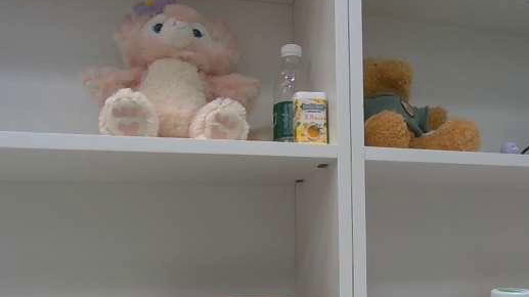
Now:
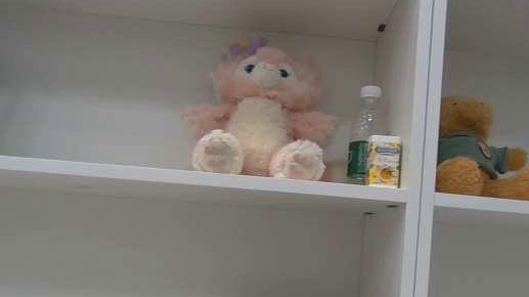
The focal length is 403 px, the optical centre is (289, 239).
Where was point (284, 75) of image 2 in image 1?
[198, 35]
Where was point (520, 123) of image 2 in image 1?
[437, 86]
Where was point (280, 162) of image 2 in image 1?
[201, 123]
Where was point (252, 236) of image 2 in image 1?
[178, 214]
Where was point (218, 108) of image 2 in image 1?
[125, 72]
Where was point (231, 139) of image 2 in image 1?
[143, 99]
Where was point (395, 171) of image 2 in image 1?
[323, 128]
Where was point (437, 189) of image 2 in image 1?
[366, 145]
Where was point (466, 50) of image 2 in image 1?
[381, 14]
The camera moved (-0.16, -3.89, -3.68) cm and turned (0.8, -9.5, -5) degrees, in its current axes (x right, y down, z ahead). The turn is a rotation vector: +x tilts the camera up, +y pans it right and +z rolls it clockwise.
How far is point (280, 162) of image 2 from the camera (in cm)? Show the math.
In image 1: (201, 123)
Lens distortion: small
With the camera's turn undone = (201, 123) rotated by (-0.8, 9.5, 5) degrees = (279, 127)
Shift in y = 127 − 162 = -35 px
Pixels from centre = 127 − 239 = -112 px
Depth = (focal length × move down − pixels from centre × move ahead) ÷ shift = (403 × (-3.89) − (-112) × (-3.68)) ÷ (-35) = (-1567.67 − 412.16) ÷ (-35) = -1979.83 ÷ (-35) = 56.6 cm
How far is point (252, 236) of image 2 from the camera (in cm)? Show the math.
In image 1: (178, 214)
Lens distortion: small
With the camera's turn undone = (178, 214) rotated by (-0.8, 9.5, 5) degrees = (250, 214)
Shift in y = 214 − 236 = -22 px
Pixels from centre = 214 − 239 = -25 px
Depth = (focal length × move down − pixels from centre × move ahead) ÷ shift = (403 × (-3.89) − (-25) × (-3.68)) ÷ (-22) = (-1567.67 − 92) ÷ (-22) = -1659.67 ÷ (-22) = 75.4 cm
